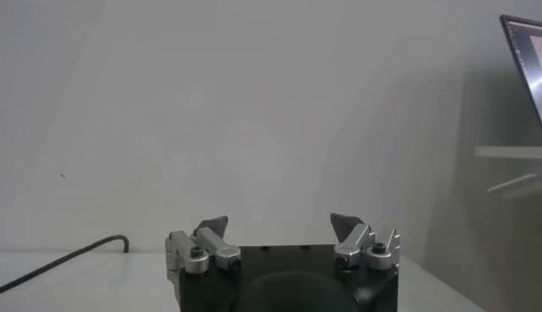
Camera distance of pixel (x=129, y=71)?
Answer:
0.471 m
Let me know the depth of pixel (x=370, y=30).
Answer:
0.517 m
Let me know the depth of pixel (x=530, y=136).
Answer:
0.573 m
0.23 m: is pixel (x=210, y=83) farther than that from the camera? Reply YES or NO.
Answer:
YES
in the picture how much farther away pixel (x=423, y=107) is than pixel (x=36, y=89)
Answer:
0.085 m
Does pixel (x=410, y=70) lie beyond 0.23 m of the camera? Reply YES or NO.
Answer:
YES
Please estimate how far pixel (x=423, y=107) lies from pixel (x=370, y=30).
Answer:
0.178 m
